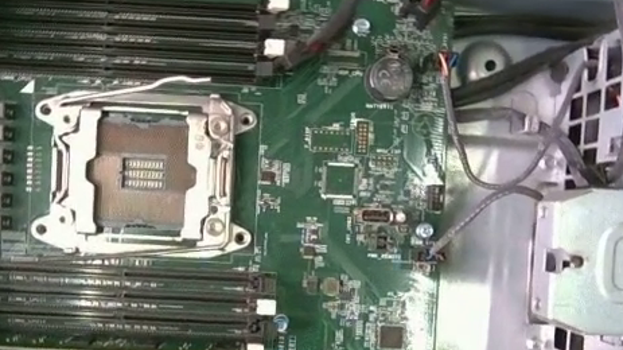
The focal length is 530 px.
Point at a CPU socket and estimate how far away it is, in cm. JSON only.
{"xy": [141, 186], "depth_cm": 25.0}
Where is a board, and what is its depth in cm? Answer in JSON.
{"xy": [330, 154], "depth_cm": 25.3}
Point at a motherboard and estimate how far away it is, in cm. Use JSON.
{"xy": [115, 220], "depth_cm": 24.9}
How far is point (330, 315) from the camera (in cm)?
25.5
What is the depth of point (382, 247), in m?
0.248
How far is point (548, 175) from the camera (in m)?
0.268
